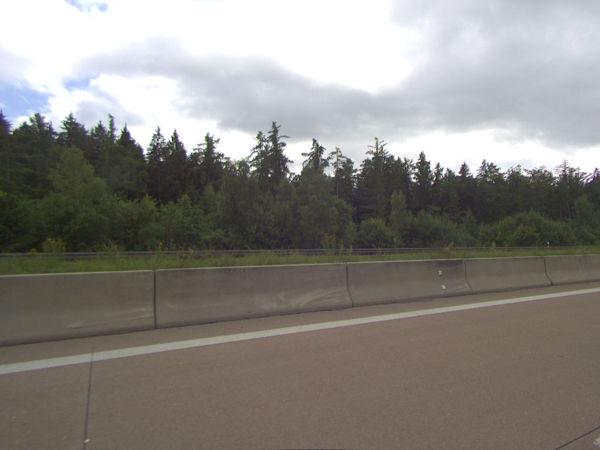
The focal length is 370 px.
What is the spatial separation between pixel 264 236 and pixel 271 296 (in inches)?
1359

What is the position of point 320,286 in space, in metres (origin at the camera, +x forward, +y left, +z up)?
(6.93, -0.39, -1.11)

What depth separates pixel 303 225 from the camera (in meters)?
46.1

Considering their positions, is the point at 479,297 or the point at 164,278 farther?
the point at 479,297

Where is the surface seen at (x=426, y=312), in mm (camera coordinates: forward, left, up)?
(6449, -2245, -1488)

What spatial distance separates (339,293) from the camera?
7.06m

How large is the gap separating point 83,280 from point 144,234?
1297 inches

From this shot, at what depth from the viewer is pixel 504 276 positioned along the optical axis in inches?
375

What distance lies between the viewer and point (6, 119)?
82310 millimetres

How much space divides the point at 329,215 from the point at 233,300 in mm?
38461

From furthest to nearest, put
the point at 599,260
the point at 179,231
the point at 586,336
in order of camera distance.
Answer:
the point at 179,231
the point at 599,260
the point at 586,336

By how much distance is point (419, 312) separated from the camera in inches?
252

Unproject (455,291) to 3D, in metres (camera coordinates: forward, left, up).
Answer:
(8.42, -3.63, -1.48)

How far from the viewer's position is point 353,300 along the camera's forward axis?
7071 millimetres

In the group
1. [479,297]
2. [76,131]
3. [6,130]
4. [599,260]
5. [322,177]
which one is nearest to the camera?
[479,297]

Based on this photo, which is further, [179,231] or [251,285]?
[179,231]

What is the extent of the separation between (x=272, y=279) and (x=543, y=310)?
5.14 meters

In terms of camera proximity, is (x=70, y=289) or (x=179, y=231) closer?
(x=70, y=289)

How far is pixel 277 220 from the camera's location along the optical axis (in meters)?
44.6

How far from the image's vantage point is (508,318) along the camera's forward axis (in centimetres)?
607

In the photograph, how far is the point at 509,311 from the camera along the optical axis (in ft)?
21.9

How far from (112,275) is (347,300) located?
400 cm

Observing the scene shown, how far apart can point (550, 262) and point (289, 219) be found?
3471 cm
